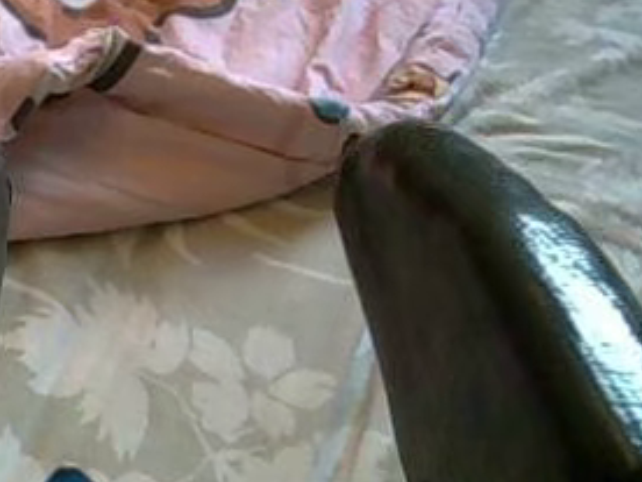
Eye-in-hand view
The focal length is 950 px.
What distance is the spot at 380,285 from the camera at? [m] 0.096
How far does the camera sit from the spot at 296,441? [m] 0.460
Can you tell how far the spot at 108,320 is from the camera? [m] 0.482
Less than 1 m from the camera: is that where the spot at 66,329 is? Yes.
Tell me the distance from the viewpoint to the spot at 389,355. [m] 0.096
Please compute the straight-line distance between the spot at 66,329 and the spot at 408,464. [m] 0.406
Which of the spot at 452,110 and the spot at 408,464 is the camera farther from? spot at 452,110
